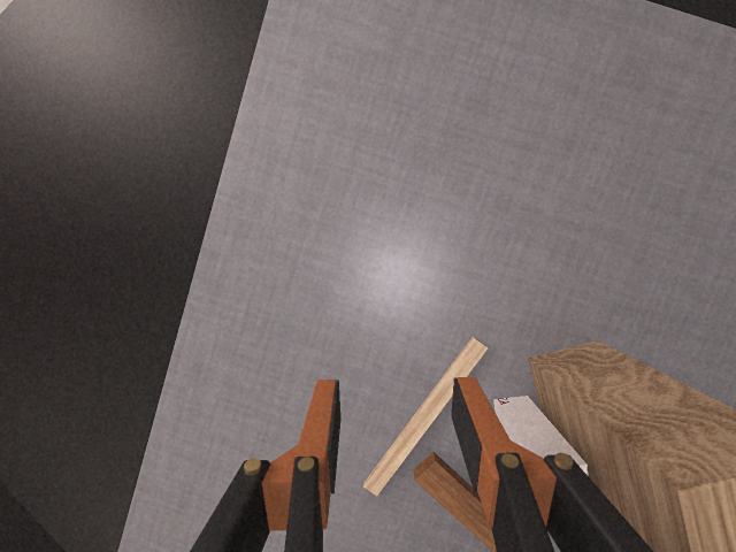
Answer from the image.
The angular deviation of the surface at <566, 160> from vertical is 90 degrees.
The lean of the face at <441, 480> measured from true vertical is 90 degrees.
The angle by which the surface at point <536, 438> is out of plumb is 0 degrees.
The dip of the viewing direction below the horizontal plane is 83 degrees.
